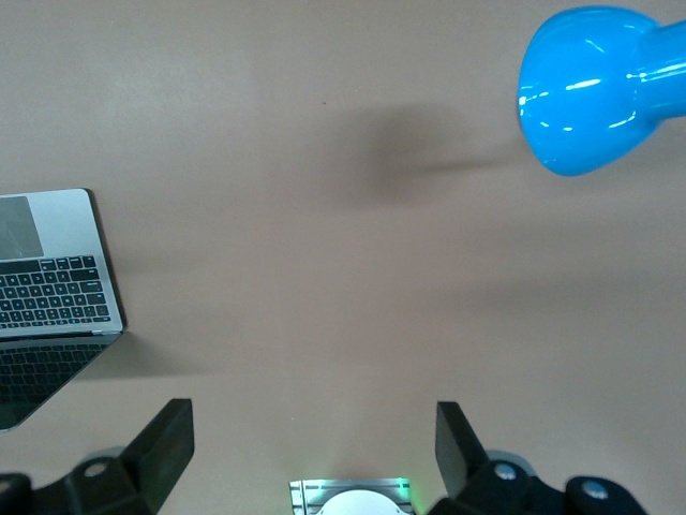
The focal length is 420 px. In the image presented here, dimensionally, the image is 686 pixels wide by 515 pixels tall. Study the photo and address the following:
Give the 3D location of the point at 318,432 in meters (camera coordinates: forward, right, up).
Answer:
(0.651, -0.042, -0.273)

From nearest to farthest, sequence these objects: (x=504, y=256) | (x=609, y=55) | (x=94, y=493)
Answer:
(x=94, y=493)
(x=609, y=55)
(x=504, y=256)

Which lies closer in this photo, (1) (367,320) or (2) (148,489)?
(2) (148,489)

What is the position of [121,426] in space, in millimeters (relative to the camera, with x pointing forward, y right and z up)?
(661, -360, -269)

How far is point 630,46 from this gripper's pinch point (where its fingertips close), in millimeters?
280

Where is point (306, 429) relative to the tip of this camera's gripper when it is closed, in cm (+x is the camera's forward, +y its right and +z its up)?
(48.7, -5.2, -20.8)

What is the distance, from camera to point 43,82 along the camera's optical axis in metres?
0.517

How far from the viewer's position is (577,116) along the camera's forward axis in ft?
0.906

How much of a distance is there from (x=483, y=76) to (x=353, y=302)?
1.094 feet

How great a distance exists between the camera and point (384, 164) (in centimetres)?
53.2

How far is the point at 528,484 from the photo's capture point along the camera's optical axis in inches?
3.94

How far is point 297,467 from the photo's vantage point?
67.2cm

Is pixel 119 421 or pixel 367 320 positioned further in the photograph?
pixel 119 421

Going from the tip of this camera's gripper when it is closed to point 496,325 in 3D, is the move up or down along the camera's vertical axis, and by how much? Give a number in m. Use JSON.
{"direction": "down", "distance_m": 0.035}

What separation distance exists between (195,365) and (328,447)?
24.6 centimetres

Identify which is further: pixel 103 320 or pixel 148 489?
pixel 103 320

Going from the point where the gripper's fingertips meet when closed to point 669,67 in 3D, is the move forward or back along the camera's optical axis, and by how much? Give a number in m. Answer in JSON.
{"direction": "forward", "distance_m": 0.069}

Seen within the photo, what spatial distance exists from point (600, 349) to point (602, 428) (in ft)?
0.453

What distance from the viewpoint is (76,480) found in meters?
0.101

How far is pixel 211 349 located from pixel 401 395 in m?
0.293

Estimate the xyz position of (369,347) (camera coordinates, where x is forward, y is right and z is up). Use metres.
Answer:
(0.606, 0.034, -0.128)

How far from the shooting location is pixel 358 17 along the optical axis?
485 millimetres

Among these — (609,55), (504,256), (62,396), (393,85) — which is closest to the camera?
(609,55)

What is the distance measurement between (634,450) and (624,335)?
0.663ft

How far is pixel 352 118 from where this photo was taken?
0.517m

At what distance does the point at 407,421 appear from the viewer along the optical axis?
639mm

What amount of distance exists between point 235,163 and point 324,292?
0.210 m
